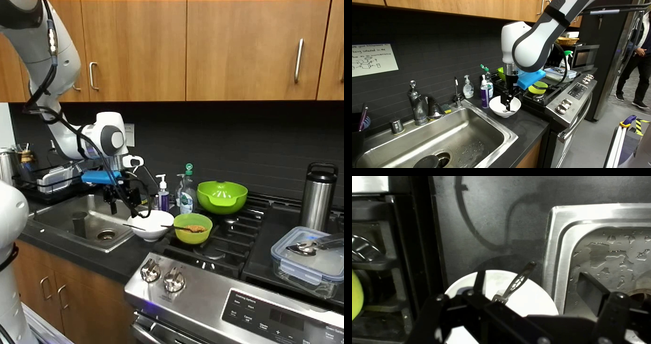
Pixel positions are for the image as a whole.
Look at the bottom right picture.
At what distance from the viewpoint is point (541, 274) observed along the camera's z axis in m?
0.299

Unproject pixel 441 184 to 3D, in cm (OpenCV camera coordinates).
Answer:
(-9.1, -11.6, 25.9)

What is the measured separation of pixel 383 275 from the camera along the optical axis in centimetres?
27.6

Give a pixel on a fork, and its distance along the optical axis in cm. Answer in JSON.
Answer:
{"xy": [527, 270], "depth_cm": 19.8}

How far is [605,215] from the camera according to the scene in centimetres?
24.8

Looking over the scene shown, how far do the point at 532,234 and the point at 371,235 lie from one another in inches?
9.87

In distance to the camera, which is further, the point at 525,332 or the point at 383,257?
the point at 383,257

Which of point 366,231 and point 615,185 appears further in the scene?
point 366,231

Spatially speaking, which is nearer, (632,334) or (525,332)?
(525,332)

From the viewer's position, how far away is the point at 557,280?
0.962ft

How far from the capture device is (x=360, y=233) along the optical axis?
0.865 feet

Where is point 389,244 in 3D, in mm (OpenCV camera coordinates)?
(-136, -20, 208)

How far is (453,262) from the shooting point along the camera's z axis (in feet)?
0.997

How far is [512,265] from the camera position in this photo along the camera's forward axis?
11.72 inches

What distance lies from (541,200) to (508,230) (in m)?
0.067

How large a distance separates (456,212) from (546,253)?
159 millimetres

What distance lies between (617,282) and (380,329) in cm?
53.8

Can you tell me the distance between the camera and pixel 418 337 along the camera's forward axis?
77 mm
